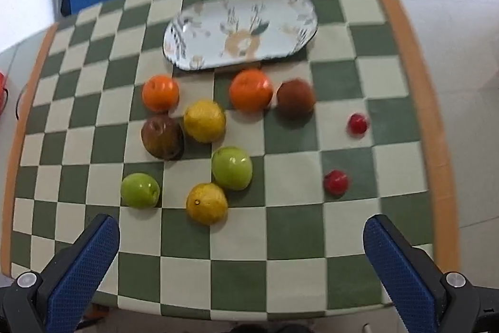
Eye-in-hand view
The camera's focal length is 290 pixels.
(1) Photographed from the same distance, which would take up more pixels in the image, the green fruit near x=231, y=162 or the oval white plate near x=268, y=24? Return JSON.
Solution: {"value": "the oval white plate"}
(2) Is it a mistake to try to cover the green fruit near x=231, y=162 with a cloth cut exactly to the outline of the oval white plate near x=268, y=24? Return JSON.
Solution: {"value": "no"}
